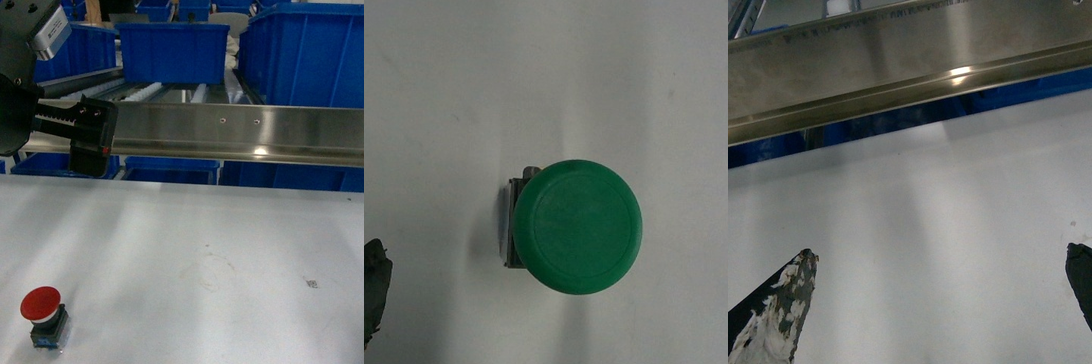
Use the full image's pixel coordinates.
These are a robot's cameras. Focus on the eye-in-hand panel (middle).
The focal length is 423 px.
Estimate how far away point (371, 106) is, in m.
0.187
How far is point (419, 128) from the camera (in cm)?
18.8
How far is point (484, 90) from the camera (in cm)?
19.4
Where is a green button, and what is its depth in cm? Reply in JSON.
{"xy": [578, 228], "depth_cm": 11.6}
